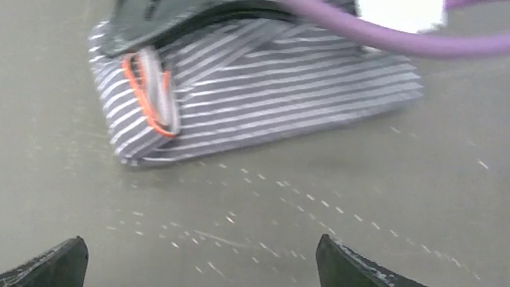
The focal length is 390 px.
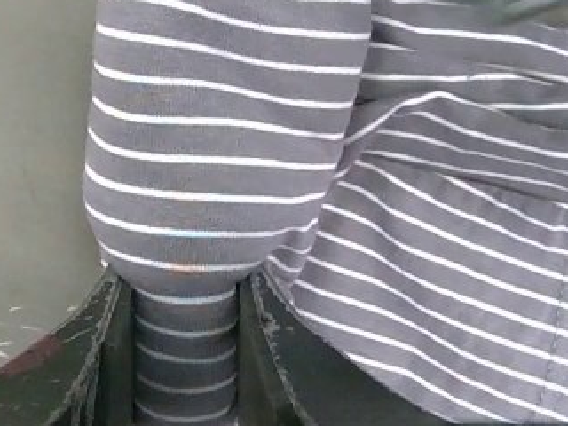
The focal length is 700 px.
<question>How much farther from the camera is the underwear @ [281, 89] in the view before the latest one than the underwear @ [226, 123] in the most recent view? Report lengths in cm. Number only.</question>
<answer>13.6</answer>
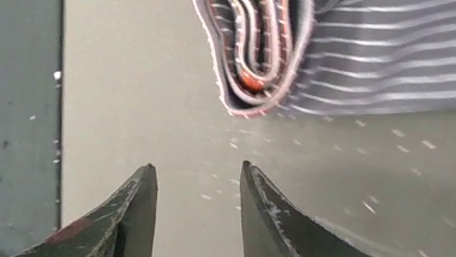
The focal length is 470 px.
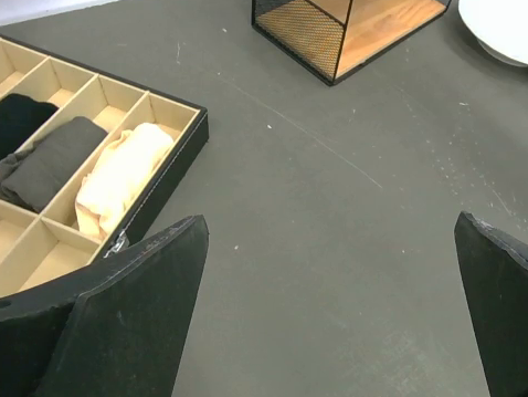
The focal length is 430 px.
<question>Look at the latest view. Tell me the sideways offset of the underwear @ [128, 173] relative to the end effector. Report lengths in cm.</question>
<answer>18.0 to the left</answer>
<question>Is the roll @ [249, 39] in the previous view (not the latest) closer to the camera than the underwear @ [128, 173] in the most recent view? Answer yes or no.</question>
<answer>Yes.</answer>
